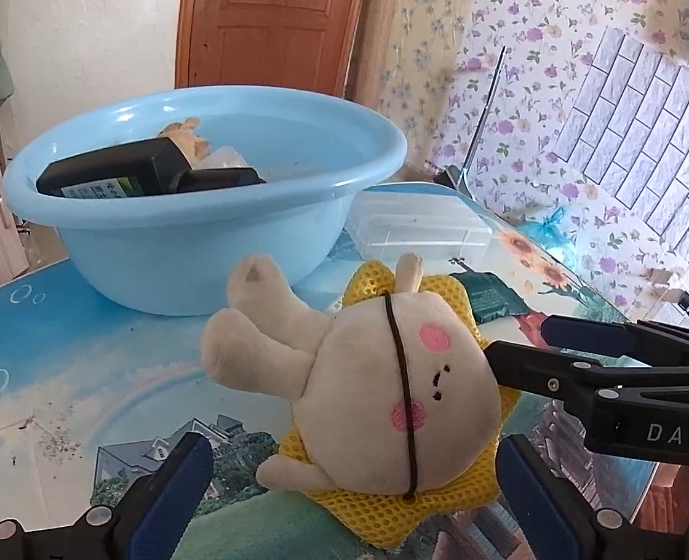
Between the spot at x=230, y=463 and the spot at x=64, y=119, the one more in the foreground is the spot at x=230, y=463.
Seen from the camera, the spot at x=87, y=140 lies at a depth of 225 mm.
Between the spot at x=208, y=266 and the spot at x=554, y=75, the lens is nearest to the spot at x=208, y=266.
